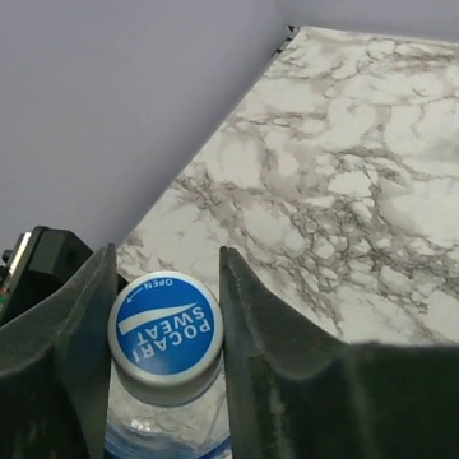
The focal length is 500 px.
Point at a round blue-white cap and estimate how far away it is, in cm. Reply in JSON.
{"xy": [165, 330], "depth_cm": 12.1}
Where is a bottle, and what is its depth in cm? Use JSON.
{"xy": [167, 417], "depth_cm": 15.4}
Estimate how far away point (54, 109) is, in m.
0.680
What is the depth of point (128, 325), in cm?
12.2
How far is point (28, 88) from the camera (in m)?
0.649
